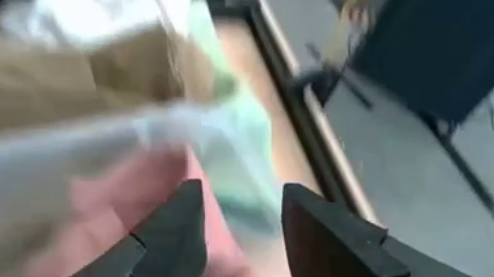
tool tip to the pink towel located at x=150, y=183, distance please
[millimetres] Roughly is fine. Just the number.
105
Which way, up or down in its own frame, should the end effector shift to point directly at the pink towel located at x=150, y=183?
down
